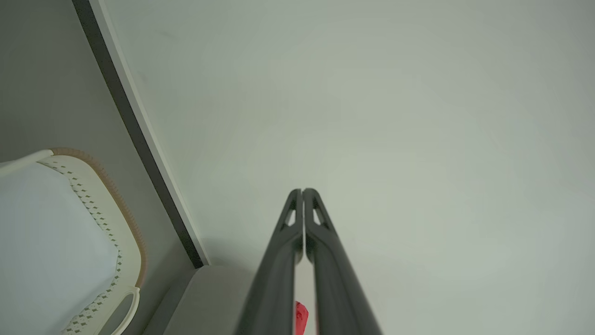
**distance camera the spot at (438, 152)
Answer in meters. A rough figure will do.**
0.58 meters

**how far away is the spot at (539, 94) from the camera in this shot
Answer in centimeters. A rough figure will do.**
48 centimeters

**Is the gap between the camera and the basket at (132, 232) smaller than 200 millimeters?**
No

